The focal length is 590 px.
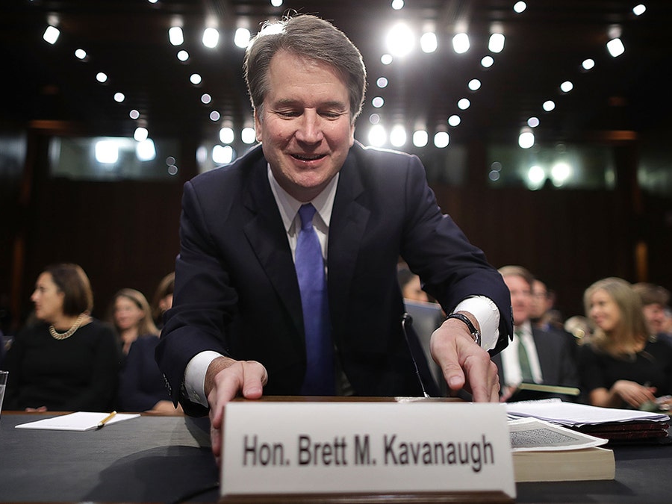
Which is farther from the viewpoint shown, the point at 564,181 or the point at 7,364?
the point at 564,181

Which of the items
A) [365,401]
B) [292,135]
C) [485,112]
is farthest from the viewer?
[485,112]

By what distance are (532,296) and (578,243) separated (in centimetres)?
647

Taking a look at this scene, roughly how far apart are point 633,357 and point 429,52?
4.00 m

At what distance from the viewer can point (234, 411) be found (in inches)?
22.2

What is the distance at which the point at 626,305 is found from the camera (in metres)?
3.22

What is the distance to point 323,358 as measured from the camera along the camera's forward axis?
1.26 meters

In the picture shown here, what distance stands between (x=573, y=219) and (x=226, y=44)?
20.1 feet

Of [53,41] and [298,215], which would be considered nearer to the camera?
[298,215]

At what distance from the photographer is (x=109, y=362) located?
3220 mm

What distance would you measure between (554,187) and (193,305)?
9.35 metres

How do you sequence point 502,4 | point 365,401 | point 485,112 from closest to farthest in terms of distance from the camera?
point 365,401 < point 502,4 < point 485,112

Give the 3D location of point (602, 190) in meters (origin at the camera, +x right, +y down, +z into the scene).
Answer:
(4.27, -0.99, 9.51)

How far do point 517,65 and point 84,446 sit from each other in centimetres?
682

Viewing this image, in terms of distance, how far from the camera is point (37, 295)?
3.30 meters

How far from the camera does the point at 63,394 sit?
3.09 metres

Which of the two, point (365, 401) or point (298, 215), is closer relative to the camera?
point (365, 401)

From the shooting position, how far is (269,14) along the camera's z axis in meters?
5.66

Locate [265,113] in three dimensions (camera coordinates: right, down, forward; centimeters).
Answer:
(-14, -26, 114)

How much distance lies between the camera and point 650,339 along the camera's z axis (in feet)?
10.7

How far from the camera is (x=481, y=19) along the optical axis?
5691 mm

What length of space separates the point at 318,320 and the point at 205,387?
1.41 ft

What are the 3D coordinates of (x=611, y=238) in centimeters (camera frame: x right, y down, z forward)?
(435, -21, 939)
